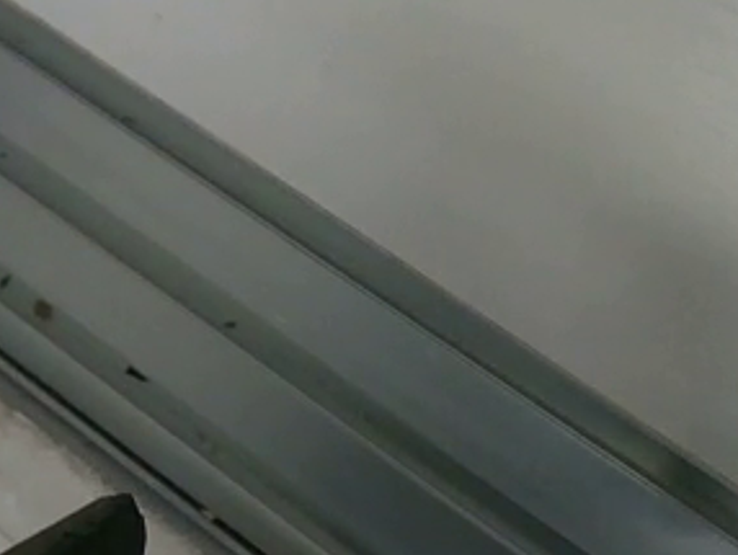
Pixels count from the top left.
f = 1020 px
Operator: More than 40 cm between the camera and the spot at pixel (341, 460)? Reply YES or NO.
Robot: NO
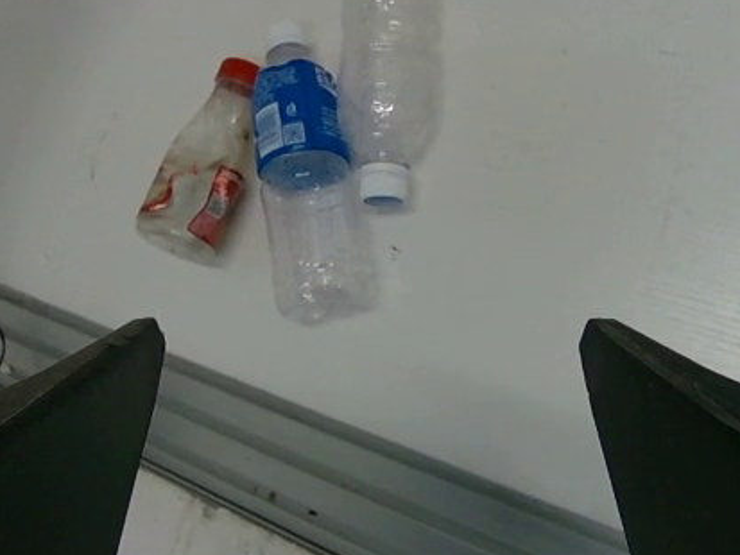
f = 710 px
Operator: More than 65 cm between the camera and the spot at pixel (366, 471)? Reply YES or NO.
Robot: NO
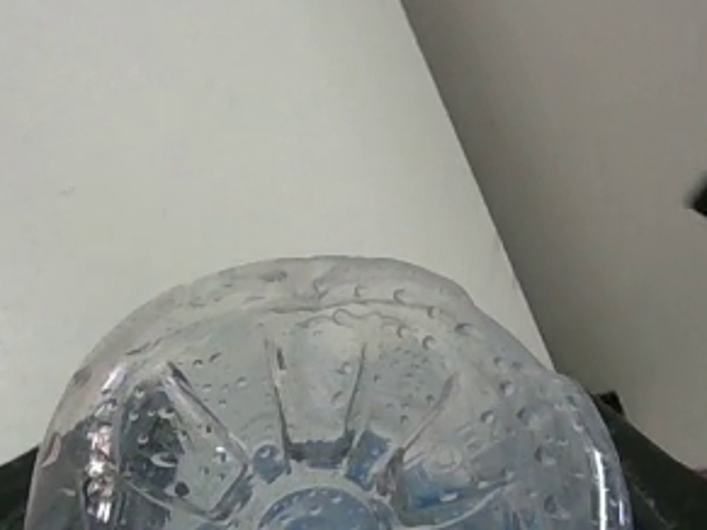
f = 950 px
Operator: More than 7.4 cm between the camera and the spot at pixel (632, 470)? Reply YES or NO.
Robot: YES
